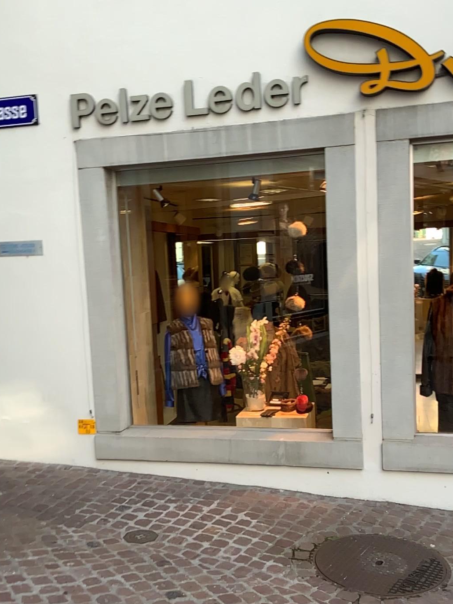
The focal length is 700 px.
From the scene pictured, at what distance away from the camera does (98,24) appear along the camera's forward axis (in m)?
4.92

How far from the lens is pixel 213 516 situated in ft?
14.1

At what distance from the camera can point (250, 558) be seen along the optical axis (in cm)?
367

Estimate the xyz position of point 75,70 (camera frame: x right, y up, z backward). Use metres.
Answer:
(-1.06, 1.62, -5.04)

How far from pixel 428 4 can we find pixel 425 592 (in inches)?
131

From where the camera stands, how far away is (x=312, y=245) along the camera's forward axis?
4979 mm

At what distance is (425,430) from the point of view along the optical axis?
15.5ft

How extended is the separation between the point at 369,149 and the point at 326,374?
1536 millimetres

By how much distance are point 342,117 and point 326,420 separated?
80.2 inches

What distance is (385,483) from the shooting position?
4534mm

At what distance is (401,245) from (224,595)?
7.90 ft

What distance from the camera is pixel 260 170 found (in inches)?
190

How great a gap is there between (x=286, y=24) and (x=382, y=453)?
2814 mm

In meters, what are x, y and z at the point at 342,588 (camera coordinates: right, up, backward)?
(0.57, -1.41, -3.38)

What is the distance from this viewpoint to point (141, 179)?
5.05 m

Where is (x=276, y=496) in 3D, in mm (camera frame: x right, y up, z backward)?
(336, -1302, -4642)

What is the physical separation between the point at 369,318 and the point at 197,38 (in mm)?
2153

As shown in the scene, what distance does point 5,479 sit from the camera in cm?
483
